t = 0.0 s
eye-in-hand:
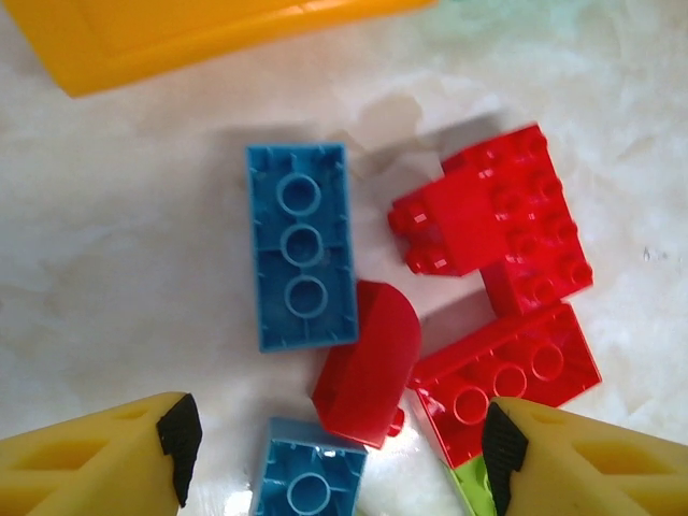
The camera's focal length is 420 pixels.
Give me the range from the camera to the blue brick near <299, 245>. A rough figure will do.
The depth is 135 mm.
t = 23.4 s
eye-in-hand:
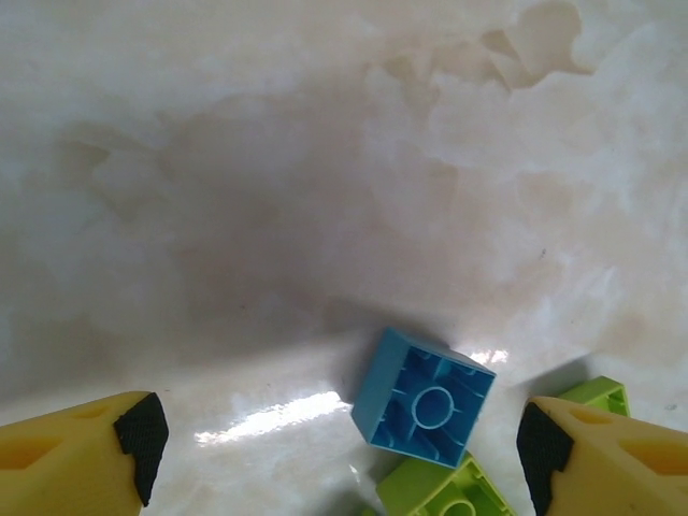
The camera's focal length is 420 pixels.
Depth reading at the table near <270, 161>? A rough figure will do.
Somewhere near 127 mm.
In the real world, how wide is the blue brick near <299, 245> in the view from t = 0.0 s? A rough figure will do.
Best guess: 30 mm.
